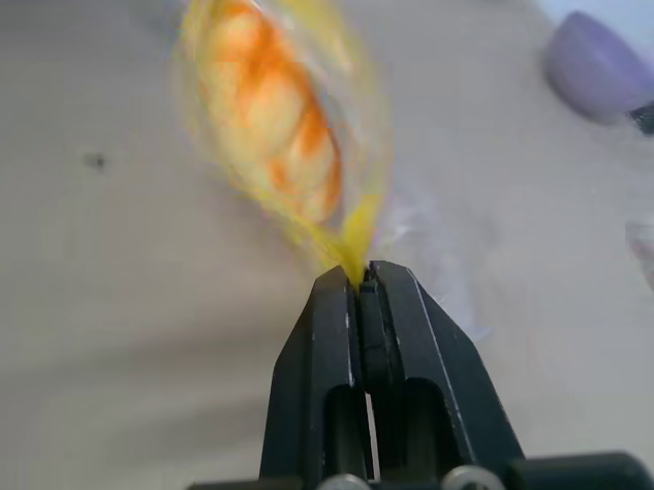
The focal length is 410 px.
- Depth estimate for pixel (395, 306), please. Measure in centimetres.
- About 7.3 cm.
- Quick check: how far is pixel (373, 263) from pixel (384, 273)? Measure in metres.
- About 0.006 m.
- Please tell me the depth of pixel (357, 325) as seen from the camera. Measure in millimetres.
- About 74 mm.
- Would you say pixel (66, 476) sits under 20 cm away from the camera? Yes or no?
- Yes.
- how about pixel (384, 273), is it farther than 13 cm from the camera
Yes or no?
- No.
